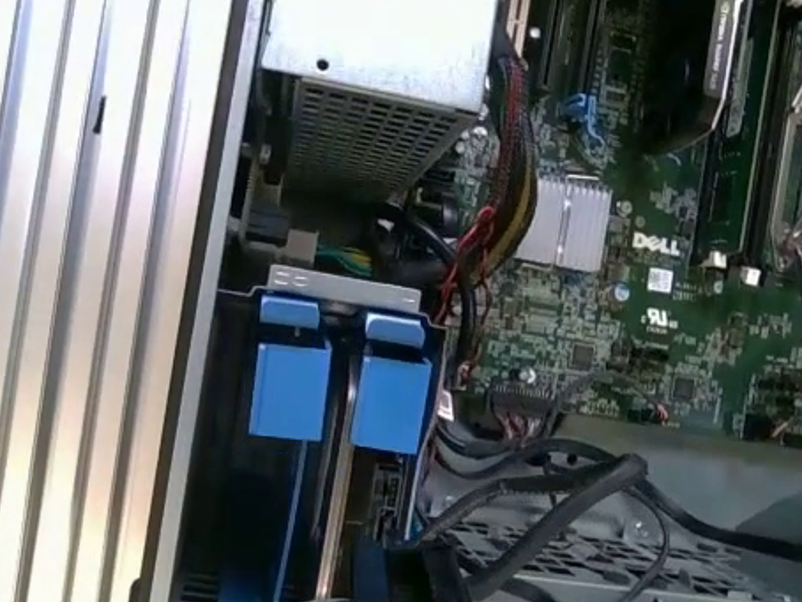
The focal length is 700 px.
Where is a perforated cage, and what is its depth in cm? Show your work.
Location: (366, 145)
Opposite edges: (293, 133), (435, 161)
Apparent size = √((435 − 293)² + (161 − 133)²) = 145 px
Real size ≈ 5.1 cm
Distance from the camera = focal length × real size ÷ apparent size = 700 × 5.1 ÷ 145 = 24.6 cm
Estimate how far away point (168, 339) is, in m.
0.34
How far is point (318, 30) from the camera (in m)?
0.19
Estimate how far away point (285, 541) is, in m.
0.24
